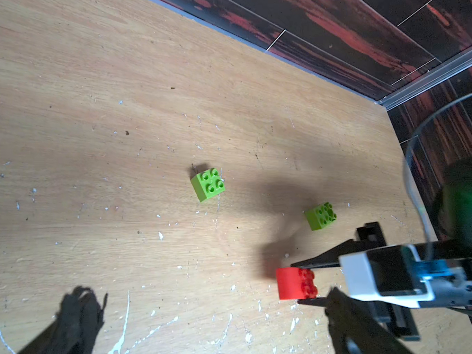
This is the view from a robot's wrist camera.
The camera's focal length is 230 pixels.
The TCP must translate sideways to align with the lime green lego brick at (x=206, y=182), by 2 millimeters left.
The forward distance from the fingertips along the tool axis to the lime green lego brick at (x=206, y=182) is 196 millimeters.
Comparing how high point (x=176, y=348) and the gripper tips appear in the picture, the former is lower.
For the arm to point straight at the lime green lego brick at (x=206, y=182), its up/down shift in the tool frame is 57 millimeters down.
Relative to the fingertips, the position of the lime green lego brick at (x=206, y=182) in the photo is higher.
